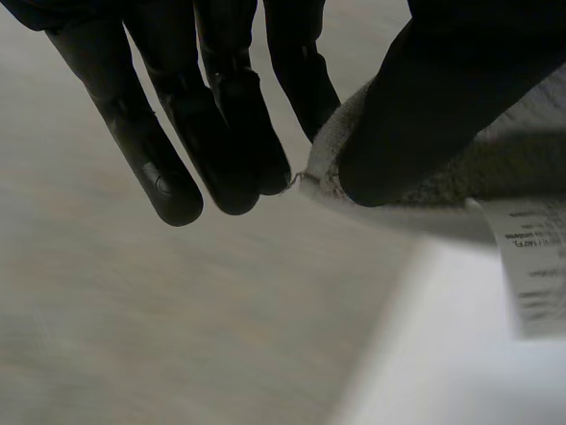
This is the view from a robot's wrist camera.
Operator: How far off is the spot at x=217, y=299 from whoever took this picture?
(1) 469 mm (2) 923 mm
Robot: 1
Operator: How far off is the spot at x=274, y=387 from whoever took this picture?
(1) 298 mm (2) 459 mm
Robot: 2
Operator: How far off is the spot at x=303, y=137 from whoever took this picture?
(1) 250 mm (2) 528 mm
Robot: 2
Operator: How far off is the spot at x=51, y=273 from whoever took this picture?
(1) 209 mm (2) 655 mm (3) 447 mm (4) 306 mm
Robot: 3
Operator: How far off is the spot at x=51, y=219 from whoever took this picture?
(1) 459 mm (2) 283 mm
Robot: 1
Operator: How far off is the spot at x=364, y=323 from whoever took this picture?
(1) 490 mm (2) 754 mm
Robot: 1
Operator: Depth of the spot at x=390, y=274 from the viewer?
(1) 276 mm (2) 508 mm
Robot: 2
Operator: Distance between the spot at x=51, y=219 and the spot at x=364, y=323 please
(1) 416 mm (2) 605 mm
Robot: 1
